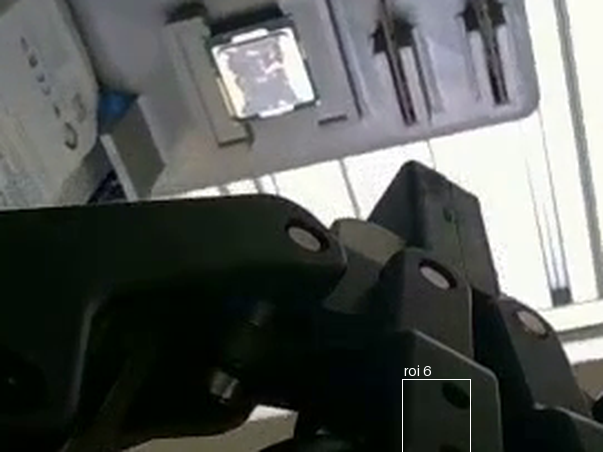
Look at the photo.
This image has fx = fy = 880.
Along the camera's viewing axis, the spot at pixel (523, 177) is 14.8 inches out.
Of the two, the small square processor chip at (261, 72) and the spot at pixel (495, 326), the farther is the small square processor chip at (261, 72).
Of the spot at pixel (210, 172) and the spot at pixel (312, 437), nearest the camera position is the spot at pixel (312, 437).
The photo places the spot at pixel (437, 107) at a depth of 13.8 inches.
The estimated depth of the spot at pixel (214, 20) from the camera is 13.7 inches.
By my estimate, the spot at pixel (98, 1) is 13.7 inches from the camera.
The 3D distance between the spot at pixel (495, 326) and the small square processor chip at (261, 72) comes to 9.5 inches.
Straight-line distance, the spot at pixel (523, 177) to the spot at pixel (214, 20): 5.7 inches.
